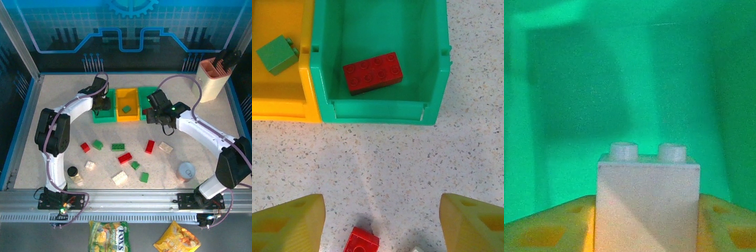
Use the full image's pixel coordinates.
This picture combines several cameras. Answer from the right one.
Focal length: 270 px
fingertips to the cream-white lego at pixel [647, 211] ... 0.5in
